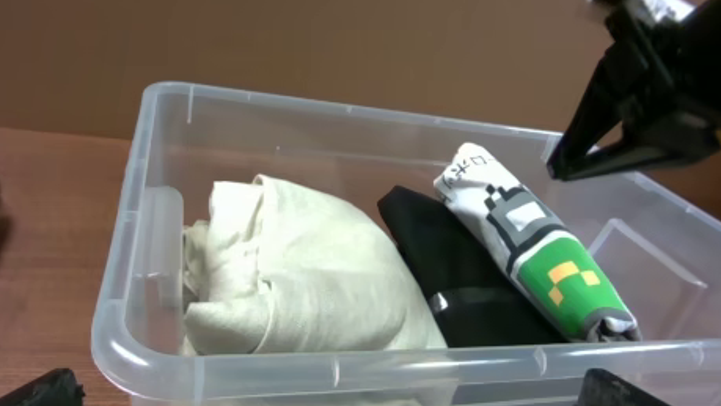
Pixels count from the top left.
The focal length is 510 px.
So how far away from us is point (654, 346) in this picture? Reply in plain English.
Somewhere near 20.8 centimetres.
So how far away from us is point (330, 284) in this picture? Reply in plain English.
Somewhere near 27.6 centimetres.
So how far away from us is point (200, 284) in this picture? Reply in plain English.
Somewhere near 31.4 centimetres.
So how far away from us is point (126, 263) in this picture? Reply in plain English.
Somewhere near 17.8 centimetres.
